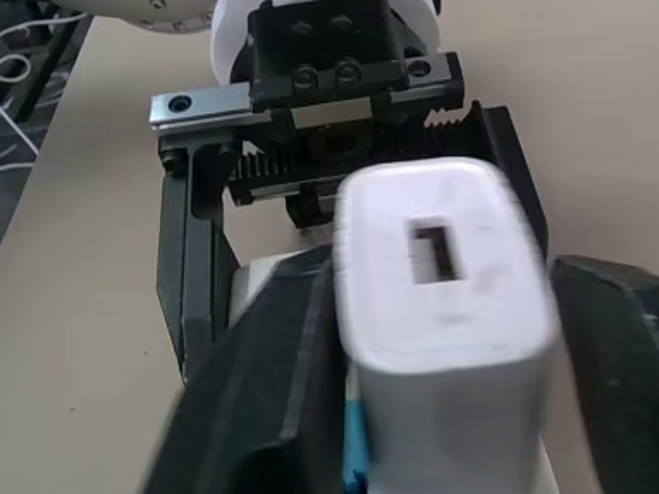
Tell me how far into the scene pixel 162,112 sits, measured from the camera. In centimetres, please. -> Somewhere near 15.1 cm.
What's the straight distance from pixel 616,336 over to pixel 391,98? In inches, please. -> Estimated: 3.2 in.
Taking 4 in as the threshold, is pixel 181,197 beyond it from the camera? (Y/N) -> Y
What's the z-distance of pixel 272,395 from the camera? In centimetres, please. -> That's 7.0 cm.
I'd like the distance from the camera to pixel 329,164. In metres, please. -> It's roughly 0.164 m from the lens.
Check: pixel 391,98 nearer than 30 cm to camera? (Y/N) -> Y
